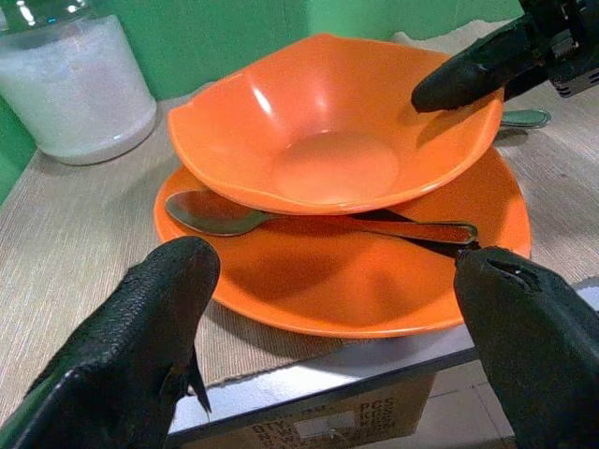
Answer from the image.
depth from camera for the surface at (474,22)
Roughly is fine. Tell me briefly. Estimated at 41 centimetres.
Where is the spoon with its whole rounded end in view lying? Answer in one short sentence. The spoon is lying on the orange plate.
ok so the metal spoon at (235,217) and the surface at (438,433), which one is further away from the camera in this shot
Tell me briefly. It would be the surface at (438,433).
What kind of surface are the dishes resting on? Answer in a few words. A table covered with beige woven cloth
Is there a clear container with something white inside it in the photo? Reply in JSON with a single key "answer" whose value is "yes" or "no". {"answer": "yes"}
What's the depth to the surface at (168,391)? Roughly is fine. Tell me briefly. Maybe 7 centimetres.
